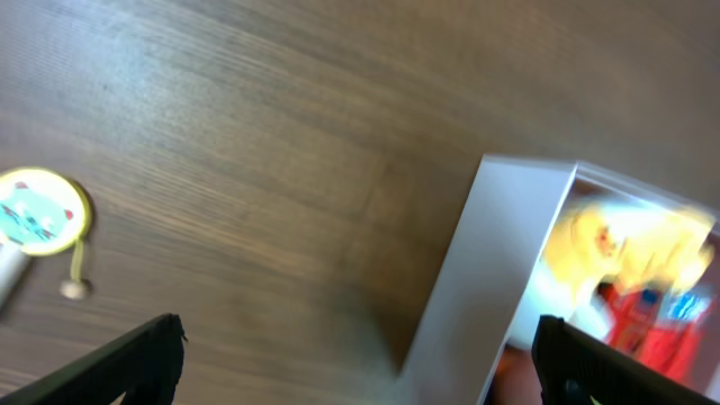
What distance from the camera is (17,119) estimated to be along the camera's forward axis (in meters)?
0.212

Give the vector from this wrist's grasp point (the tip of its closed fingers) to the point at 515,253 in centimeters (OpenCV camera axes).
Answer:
(8.6, -0.6, 10.6)

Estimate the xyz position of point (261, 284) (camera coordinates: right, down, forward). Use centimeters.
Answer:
(-7.0, 5.7, 25.6)

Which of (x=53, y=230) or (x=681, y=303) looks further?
(x=681, y=303)

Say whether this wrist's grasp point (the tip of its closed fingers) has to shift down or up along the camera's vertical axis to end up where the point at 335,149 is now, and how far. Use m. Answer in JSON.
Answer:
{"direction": "up", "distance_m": 0.071}

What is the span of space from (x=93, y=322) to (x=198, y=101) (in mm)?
160

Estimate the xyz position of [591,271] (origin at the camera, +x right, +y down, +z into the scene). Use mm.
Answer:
(137, 41, 215)

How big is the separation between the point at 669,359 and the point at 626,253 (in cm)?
10.9

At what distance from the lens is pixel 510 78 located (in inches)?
10.57

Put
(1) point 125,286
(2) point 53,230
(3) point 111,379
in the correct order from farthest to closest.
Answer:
1. (1) point 125,286
2. (2) point 53,230
3. (3) point 111,379

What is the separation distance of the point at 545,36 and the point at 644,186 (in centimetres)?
15.6

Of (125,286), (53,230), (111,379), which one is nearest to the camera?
(111,379)

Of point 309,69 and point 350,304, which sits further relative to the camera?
point 350,304

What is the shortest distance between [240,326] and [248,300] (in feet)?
0.066

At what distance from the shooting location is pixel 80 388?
6.1cm

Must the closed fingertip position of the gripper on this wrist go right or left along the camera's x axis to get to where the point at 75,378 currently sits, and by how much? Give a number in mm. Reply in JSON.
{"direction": "left", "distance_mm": 47}

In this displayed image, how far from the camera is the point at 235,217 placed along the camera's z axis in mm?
245

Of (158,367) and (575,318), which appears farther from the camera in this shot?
(575,318)

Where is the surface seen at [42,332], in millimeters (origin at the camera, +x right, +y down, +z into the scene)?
(-205, 83, 232)

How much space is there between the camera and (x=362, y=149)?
25.5 centimetres

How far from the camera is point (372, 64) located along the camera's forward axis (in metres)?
0.247

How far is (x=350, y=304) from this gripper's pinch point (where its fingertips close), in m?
0.182

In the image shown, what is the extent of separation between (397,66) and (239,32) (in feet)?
0.345

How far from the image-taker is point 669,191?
314mm

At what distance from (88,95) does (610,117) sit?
0.372 m

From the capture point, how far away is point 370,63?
0.247 m

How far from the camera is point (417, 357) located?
27.2cm
